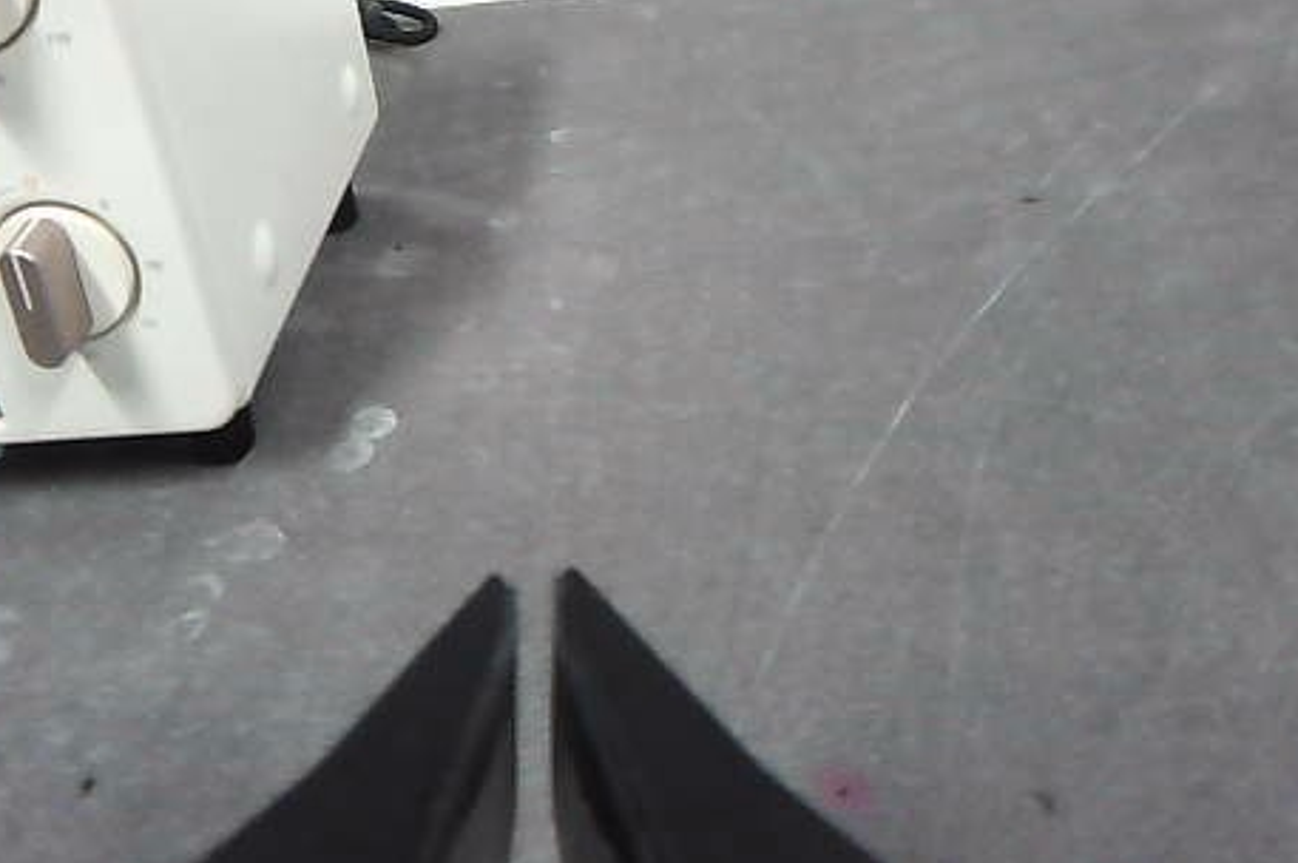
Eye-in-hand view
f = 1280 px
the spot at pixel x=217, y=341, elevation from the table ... 0.05 m
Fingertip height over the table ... 0.13 m
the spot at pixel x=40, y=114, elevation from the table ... 0.12 m
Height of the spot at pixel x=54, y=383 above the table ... 0.05 m
